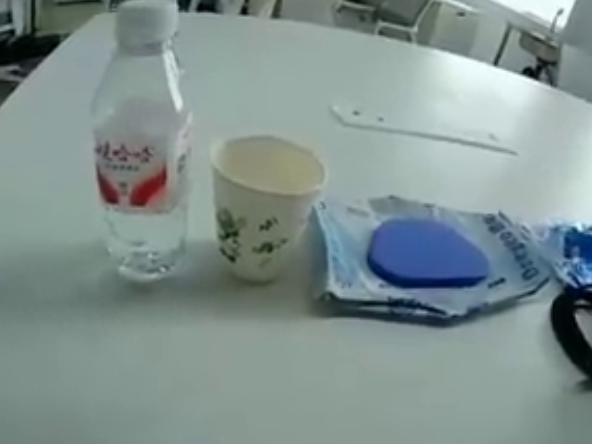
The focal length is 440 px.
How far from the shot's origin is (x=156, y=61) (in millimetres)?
209

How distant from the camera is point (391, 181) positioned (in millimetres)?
448

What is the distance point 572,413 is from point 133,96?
1.134 ft

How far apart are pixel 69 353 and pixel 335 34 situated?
953mm

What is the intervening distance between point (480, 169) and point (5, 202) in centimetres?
53.1

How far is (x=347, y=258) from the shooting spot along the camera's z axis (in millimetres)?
321

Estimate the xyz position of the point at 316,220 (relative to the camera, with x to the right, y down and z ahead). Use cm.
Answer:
(1.7, -0.1, 36.7)

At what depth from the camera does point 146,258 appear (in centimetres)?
27.0

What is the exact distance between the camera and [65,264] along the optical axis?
11.06 inches

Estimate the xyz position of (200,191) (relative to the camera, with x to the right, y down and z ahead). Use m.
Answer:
(-0.083, -0.027, 0.374)

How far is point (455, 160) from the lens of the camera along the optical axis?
0.525 metres

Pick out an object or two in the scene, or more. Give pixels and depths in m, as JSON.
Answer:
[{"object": "white counter", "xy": [67, 422], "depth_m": 0.193}]

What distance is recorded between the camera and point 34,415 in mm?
190

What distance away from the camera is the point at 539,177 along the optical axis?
1.831 feet

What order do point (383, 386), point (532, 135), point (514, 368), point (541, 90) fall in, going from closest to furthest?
point (383, 386), point (514, 368), point (532, 135), point (541, 90)

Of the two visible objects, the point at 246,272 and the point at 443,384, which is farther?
the point at 246,272

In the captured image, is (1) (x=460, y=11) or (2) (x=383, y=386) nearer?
(2) (x=383, y=386)

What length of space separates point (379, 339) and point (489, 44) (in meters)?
3.637
